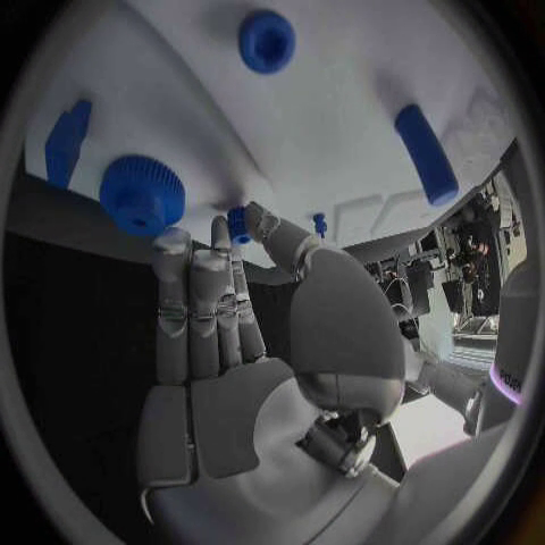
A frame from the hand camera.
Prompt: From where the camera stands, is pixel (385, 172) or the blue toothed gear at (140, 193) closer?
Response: blue toothed gear at (140, 193)

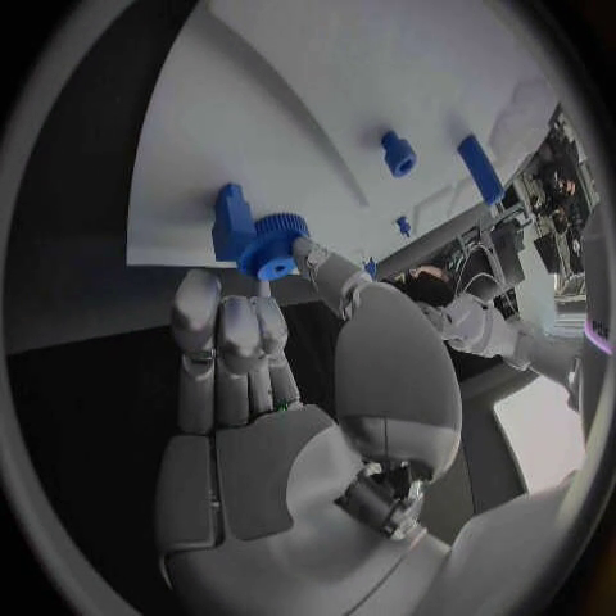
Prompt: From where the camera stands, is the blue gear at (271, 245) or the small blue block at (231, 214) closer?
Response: small blue block

